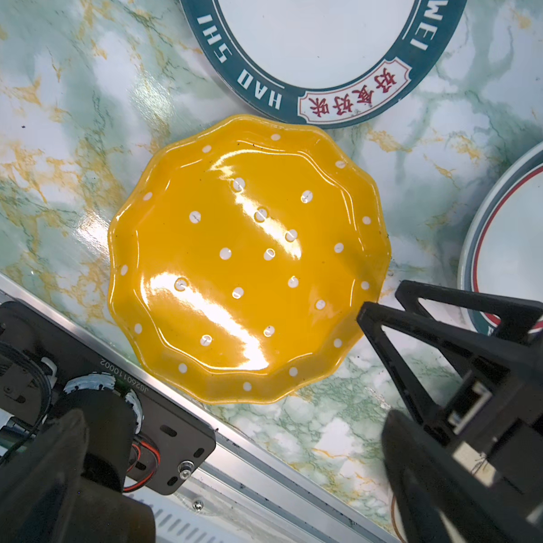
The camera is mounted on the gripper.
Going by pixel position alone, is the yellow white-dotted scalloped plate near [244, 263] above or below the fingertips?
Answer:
In the photo, the yellow white-dotted scalloped plate near [244, 263] is above the fingertips.
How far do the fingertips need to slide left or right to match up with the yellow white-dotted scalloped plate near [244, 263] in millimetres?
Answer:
Measured left/right from the fingertips, the yellow white-dotted scalloped plate near [244, 263] sits 13mm to the right.
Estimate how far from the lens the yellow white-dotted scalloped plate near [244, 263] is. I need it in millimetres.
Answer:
In this image, the depth of the yellow white-dotted scalloped plate near [244, 263] is roughly 228mm.
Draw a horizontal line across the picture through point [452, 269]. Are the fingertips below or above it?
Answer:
In the picture, the fingertips are below point [452, 269].
